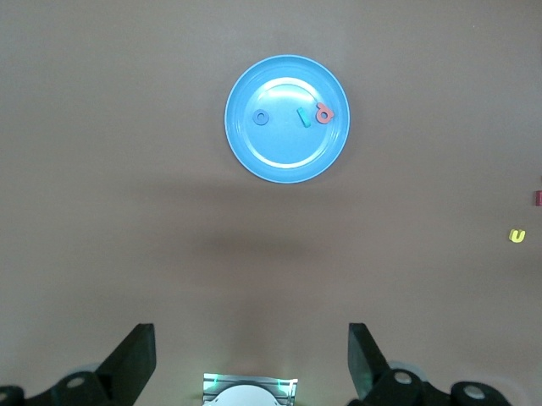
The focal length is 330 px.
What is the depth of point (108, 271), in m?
0.596
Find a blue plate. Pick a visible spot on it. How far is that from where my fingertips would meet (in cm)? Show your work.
Where the fingertips would meet: pixel (253, 330), depth ≈ 16.4 cm
Blue plate: pixel (281, 134), depth ≈ 53.8 cm
Ahead = object depth - fingertip depth = 53.8 - 16.4 = 37.4 cm
Right of the fingertips ≈ 2.3 cm
Down from the fingertips ≈ -18.0 cm
Distance = √(ahead² + right² + down²) = √(37.4² + 2.3² + (-18.0)²) = 41.6 cm
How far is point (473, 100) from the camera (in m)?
0.542
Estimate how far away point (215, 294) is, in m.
0.619
